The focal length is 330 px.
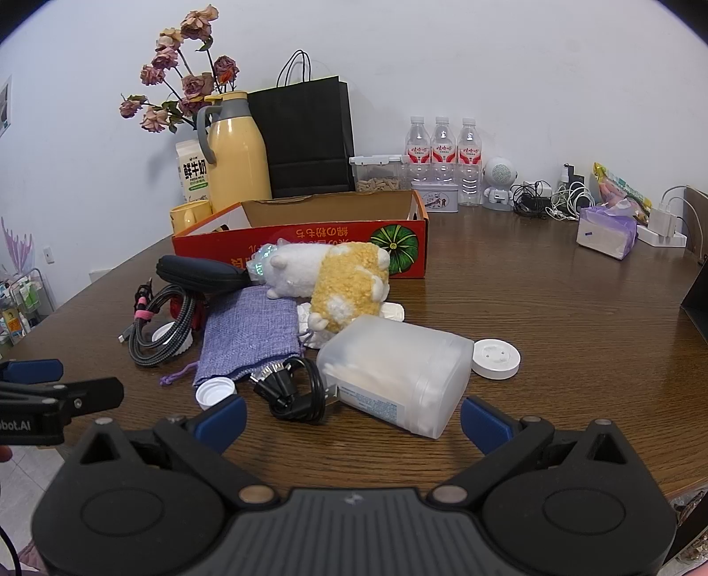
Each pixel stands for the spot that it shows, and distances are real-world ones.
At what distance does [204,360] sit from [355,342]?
130 mm

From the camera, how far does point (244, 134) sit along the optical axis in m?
0.575

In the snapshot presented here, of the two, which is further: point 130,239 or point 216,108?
point 130,239

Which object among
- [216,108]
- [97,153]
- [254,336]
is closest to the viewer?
[254,336]

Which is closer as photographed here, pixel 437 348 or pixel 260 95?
pixel 437 348

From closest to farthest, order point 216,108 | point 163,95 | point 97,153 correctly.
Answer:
point 216,108 → point 163,95 → point 97,153

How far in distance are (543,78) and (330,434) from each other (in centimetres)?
92.5

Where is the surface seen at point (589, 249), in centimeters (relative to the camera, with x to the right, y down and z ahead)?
(41.2, -12.3, 46.0)

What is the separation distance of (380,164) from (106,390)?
0.652m

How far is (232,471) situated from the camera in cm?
6.2

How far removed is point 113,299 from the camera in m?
0.408

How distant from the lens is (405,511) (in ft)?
0.168

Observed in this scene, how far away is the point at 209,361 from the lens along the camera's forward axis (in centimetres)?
24.3

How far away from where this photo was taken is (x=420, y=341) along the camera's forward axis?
198mm

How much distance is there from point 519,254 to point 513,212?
33.3cm

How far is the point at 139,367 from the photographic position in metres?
0.259

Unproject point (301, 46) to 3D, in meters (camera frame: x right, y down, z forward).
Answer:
(-0.138, -0.709, 0.627)

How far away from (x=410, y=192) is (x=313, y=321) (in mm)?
384

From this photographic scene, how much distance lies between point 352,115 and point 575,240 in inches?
23.54

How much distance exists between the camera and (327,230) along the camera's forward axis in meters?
0.355

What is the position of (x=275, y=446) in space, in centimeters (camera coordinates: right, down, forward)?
(-4.8, 7.6, 18.5)

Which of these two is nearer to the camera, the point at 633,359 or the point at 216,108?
the point at 633,359

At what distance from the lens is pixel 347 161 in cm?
68.9
